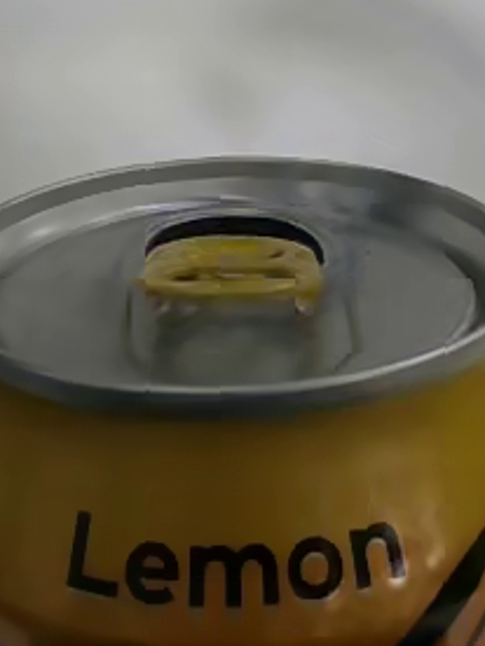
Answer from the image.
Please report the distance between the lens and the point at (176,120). 437 mm.
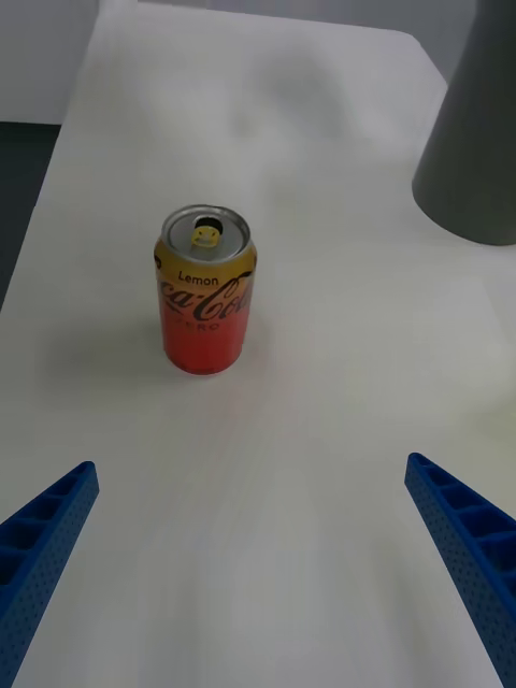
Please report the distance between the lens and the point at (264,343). 362 mm.
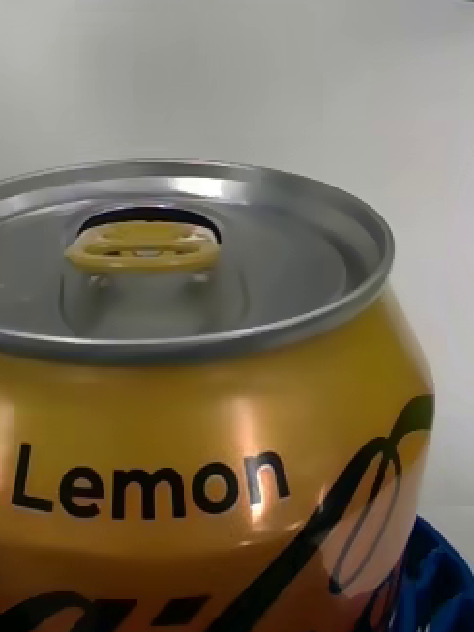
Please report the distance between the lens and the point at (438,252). 339 mm.
